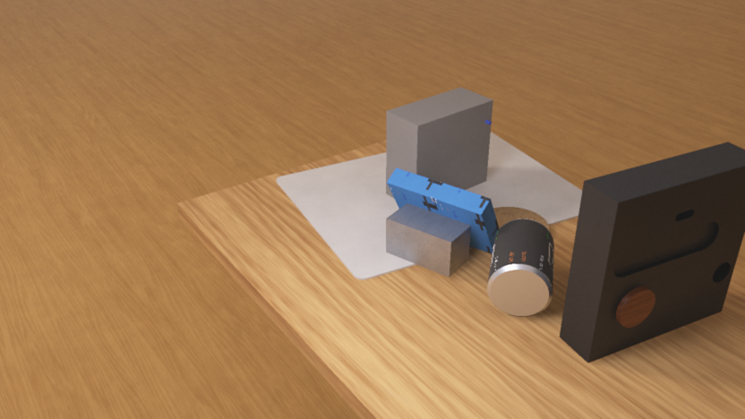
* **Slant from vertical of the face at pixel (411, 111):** 90 deg
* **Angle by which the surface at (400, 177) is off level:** 29 deg
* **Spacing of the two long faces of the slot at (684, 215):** 1 centimetre
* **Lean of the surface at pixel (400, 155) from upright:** 0 deg
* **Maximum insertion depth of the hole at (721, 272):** 1 centimetre
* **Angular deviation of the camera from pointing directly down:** 60 deg
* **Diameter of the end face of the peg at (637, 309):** 5 centimetres
